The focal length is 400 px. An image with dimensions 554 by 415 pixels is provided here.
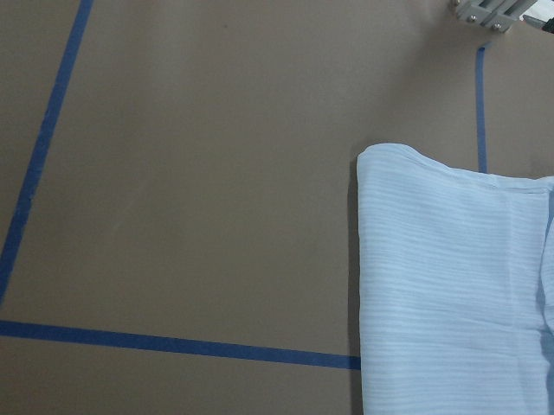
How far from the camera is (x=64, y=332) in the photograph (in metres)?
0.276

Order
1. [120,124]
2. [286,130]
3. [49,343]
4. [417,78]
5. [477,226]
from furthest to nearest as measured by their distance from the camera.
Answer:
[417,78], [477,226], [286,130], [120,124], [49,343]

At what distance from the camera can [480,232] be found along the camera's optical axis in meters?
0.386

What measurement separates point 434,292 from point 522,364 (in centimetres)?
10.2

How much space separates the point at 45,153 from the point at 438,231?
0.338 meters

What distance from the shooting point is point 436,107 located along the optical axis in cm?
41.1

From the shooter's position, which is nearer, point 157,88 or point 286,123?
point 157,88

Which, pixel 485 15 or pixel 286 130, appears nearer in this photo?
pixel 286 130

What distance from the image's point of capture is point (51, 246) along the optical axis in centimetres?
28.8

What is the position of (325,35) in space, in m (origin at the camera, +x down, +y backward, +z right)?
(-0.175, -0.401, 0.048)

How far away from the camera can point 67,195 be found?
0.300 metres

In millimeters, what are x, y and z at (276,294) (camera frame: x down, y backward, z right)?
(67, -319, -1)

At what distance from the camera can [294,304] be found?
321 millimetres

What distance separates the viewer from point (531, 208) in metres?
0.410

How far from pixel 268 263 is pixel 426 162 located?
7.29 inches

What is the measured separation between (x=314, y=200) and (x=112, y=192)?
0.164 meters

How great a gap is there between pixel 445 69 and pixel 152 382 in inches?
16.01

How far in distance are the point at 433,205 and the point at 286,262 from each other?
0.512ft

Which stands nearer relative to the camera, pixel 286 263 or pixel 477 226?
pixel 286 263

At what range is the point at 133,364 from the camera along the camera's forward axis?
28.1 cm

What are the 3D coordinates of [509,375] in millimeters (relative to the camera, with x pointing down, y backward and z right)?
(145, -349, 202)

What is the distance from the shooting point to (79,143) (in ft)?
1.024

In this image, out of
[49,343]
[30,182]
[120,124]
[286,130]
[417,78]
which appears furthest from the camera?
[417,78]
